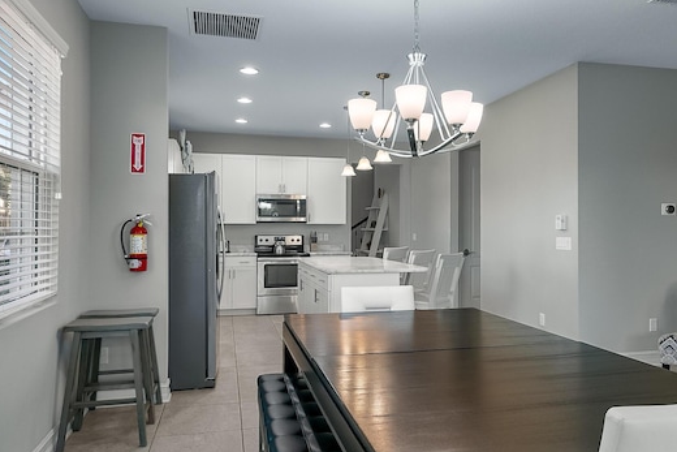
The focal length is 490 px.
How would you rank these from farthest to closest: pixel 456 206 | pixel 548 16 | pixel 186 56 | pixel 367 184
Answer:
pixel 367 184 → pixel 456 206 → pixel 186 56 → pixel 548 16

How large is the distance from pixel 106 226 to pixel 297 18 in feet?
6.23

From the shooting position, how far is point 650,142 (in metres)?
4.29

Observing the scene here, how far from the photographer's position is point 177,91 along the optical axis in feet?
17.0

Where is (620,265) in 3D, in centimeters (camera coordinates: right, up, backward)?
(246, -34, -421)

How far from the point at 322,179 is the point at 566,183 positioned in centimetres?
390

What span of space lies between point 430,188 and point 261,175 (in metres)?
2.53

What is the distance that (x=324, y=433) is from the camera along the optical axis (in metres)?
1.78

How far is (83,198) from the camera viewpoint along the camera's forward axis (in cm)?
323

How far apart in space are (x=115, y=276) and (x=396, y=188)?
5896 mm

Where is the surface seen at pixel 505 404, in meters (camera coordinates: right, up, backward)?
(0.44, -0.47, -1.28)

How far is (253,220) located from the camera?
23.8ft

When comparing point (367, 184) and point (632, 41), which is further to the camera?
point (367, 184)

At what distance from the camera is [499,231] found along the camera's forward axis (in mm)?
5316

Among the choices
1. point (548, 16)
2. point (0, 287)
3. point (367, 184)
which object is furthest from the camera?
point (367, 184)

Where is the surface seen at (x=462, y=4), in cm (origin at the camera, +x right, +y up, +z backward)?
(78, 139, -310)

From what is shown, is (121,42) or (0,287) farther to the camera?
(121,42)

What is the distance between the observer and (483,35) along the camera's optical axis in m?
3.60

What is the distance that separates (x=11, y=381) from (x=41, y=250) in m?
0.68

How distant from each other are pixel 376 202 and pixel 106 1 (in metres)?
6.76

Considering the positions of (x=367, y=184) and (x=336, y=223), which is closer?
(x=336, y=223)

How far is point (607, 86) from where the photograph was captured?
4203 mm

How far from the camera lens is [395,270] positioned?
168 inches
